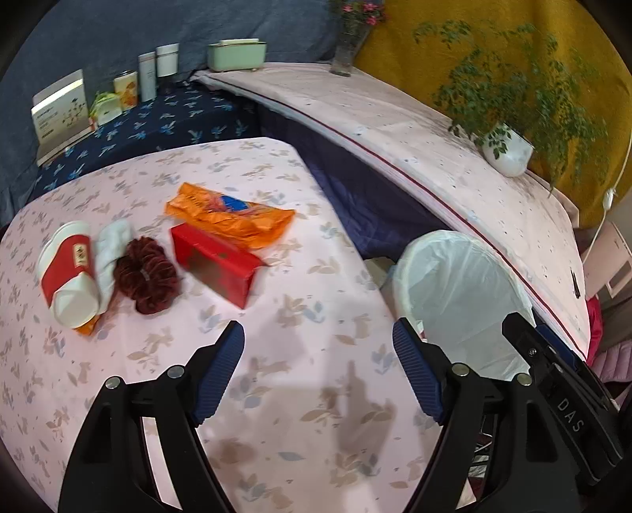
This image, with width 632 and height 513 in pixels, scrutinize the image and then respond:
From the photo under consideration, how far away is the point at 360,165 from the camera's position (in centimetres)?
58.0

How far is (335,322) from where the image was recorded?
8.75 inches

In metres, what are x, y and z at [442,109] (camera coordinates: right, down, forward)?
(0.520, -0.608, 0.777)

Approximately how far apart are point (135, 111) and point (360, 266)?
2.728 feet

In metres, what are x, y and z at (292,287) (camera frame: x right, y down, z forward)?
(-0.024, 0.031, 0.237)

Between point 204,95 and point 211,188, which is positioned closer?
point 211,188

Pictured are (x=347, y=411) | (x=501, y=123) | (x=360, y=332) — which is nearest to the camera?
(x=347, y=411)

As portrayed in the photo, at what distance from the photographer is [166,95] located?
60.6 centimetres

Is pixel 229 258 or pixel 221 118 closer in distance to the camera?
pixel 229 258

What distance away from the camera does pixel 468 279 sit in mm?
360

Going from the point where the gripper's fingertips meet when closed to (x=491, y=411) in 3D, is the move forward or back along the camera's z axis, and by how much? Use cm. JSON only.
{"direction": "back", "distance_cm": 7.4}

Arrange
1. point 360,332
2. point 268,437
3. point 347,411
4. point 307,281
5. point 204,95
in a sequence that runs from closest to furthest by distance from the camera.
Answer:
point 268,437
point 347,411
point 360,332
point 307,281
point 204,95

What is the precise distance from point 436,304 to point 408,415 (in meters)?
0.290

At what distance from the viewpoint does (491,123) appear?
47.1 cm

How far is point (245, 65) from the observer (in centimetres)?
62.5

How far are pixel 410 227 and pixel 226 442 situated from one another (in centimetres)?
57.9

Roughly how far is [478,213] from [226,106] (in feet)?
2.228

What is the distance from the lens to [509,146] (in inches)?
18.03

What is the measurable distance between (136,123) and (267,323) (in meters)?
0.682

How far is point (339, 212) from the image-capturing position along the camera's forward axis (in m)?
0.740

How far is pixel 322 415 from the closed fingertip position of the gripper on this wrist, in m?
0.104

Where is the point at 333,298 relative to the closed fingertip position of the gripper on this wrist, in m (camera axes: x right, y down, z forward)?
(0.017, 0.007, 0.106)

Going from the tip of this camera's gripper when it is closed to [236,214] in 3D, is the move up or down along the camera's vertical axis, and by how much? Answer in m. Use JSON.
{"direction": "up", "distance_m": 0.080}

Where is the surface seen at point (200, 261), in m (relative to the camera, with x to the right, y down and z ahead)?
(-0.101, 0.005, 0.193)

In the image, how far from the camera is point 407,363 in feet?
0.306

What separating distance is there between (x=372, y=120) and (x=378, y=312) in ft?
1.458
